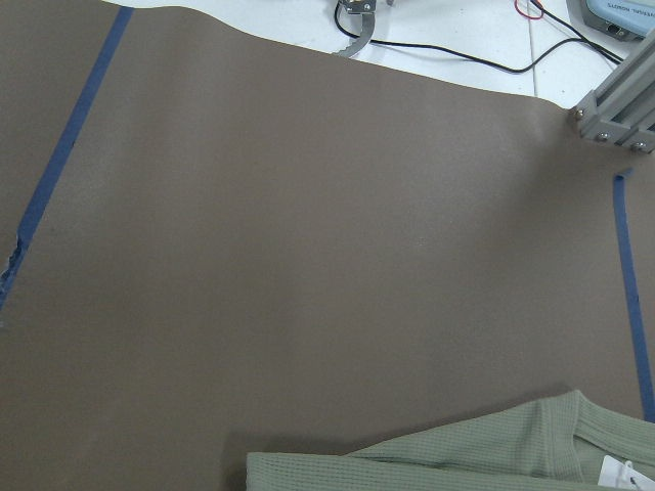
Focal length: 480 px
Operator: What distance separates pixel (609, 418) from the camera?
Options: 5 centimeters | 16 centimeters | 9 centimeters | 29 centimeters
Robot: 29 centimeters
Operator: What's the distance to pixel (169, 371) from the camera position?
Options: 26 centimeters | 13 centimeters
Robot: 26 centimeters
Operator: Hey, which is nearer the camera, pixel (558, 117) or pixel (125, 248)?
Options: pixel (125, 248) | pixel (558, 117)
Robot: pixel (125, 248)
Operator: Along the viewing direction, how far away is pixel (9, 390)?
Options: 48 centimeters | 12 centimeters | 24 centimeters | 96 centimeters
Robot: 24 centimeters
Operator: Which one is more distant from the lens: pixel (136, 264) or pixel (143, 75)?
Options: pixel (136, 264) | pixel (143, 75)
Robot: pixel (143, 75)
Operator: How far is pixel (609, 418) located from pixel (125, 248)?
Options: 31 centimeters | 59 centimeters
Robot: 31 centimeters
